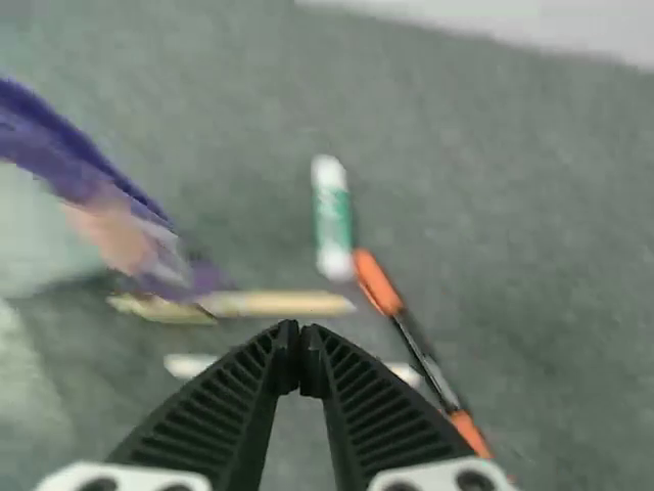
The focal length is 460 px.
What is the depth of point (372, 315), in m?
0.290
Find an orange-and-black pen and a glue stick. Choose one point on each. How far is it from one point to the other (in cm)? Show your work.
Orange-and-black pen: pixel (375, 285), depth ≈ 28.8 cm
Glue stick: pixel (334, 263), depth ≈ 28.6 cm
Difference in the image plane ≈ 2.9 cm
Depth difference = 28.8 - 28.6 = 0.2 cm
Distance = √(difference in the image plane² + depth difference²) = √(2.9² + 0.2²) = 2.9 cm
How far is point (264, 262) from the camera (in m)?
0.303
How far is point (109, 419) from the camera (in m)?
0.262
